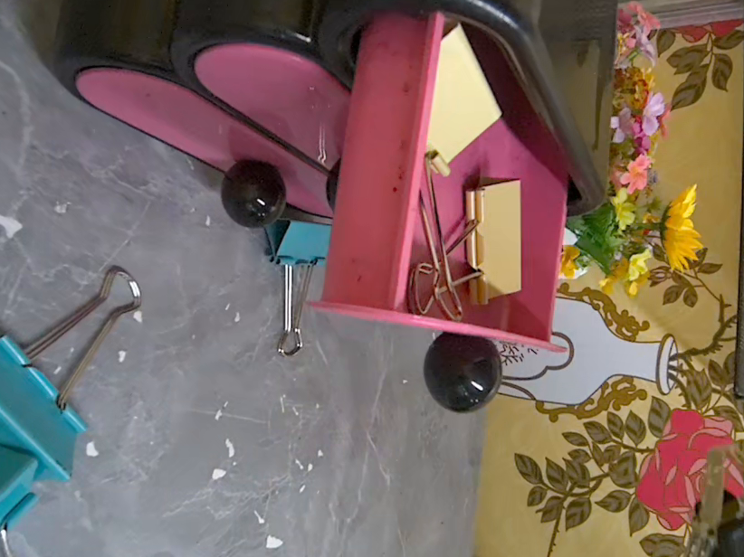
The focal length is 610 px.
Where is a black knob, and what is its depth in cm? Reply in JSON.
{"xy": [460, 364], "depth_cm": 22.8}
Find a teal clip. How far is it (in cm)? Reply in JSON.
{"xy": [1, 391], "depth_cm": 20.4}
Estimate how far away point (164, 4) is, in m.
0.20
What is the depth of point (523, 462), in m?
0.77
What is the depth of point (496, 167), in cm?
29.4
